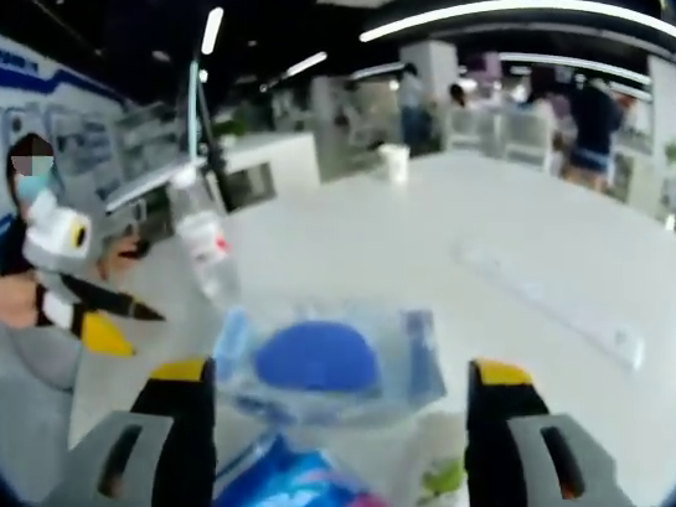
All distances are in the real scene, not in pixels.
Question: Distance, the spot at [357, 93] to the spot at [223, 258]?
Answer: 445.4 centimeters

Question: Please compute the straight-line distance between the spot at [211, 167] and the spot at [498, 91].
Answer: 334.5 centimeters

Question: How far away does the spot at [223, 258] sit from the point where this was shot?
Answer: 29.6 centimeters

